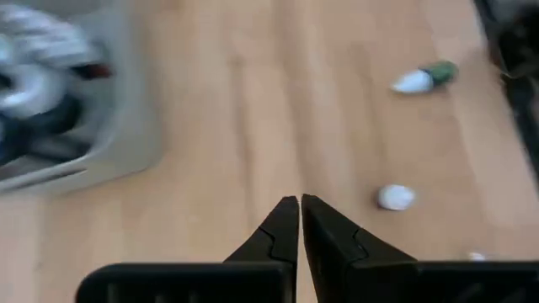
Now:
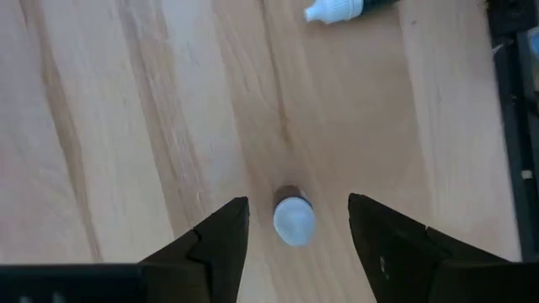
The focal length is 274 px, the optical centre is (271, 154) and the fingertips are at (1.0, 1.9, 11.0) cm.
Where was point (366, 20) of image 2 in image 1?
[429, 93]
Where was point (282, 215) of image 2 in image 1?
[386, 195]
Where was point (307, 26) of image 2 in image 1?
[393, 95]
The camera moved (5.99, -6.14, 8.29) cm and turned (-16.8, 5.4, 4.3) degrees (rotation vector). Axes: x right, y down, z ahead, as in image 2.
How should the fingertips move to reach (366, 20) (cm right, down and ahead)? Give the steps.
Same point in image 1: (429, 93)
Lens distortion: small
Corrected for the turn = (429, 93) rotated by (16.8, -5.4, -4.3) degrees = (404, -7)
Parallax in x = 404 - 366 = 38 px
Pixels from centre = 404 - 271 = 133 px
Depth = (focal length * move right - pixels from centre * move ahead) / parallax = (274 * 5.99 - 133 * 8.29) / 38 = (1641.26 - 1102.57) / 38 = 538.69 / 38 = 14.2 cm
Right of the camera = (x - centre x) * depth / focal length = (366 - 271) * 14.2 / 274 = 4.9 cm
Down from the camera = (y - centre y) * depth / focal length = (20 - 154) * 14.2 / 274 = -6.9 cm
Offset = (right, down, depth) - fingertips = (4.9, -6.9, 14.2) - (1.0, 1.9, 11.0) = (3.9, -8.8, 3.2) cm
Between the fingers? no
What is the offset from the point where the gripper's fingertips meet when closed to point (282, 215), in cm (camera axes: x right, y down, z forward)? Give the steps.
Same point in image 1: (386, 195)
Lens distortion: small
Corrected for the turn = (386, 195) rotated by (16.8, -5.4, -4.3) degrees = (357, 107)
Parallax in y = 107 - 215 = -108 px
Pixels from centre = 107 - 154 = -47 px
Depth = (focal length * move down - pixels from centre * move ahead) / parallax = (274 * (-6.14) - (-47) * 8.29) / (-108) = (-1682.36 - (-389.63)) / (-108) = -1292.73 / (-108) = 12.0 cm
Right of the camera = (x - centre x) * depth / focal length = (282 - 271) * 12.0 / 274 = 0.5 cm
Down from the camera = (y - centre y) * depth / focal length = (215 - 154) * 12.0 / 274 = 2.7 cm
Offset = (right, down, depth) - fingertips = (0.5, 2.7, 12.0) - (1.0, 1.9, 11.0) = (-0.5, 0.8, 1.0) cm
Between the fingers? maybe
